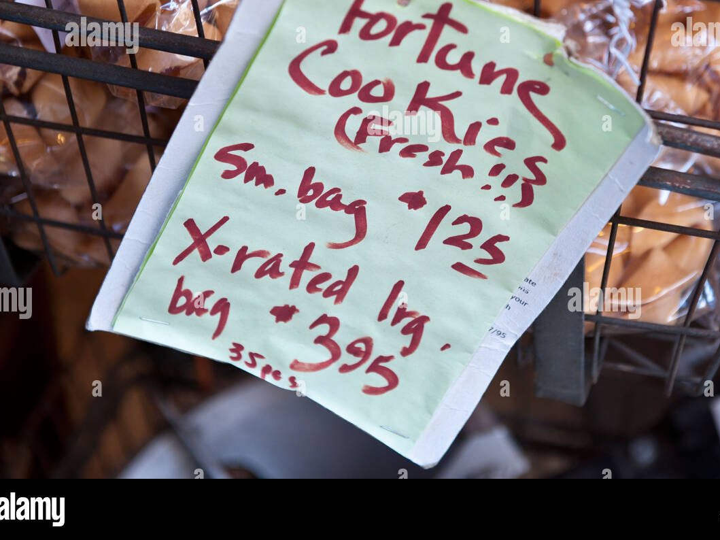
Operator: The white paper under sign @ <376, 193> vs the clear plastic bag @ <685, 86>, which is nearer the lens?
Robot: the white paper under sign
